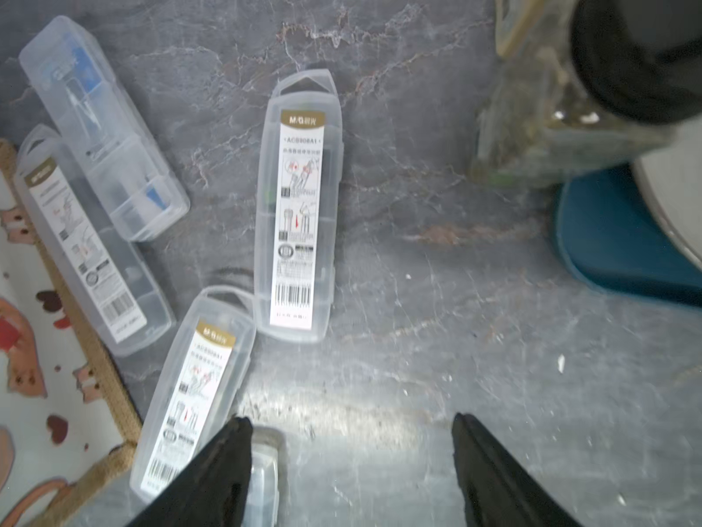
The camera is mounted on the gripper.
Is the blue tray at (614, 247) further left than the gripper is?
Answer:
no
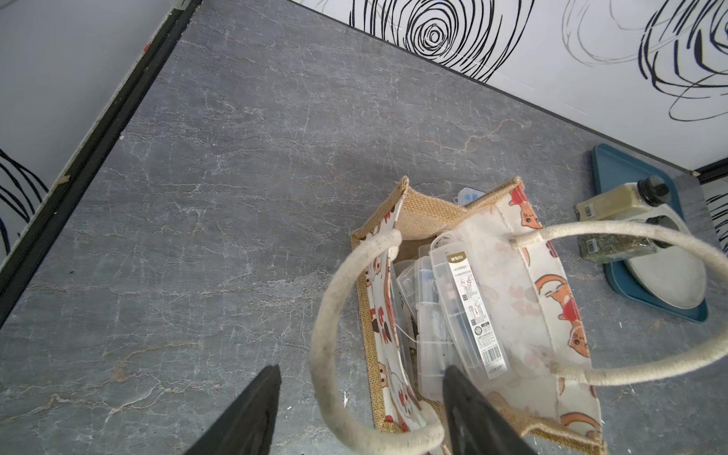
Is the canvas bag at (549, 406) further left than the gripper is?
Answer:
no
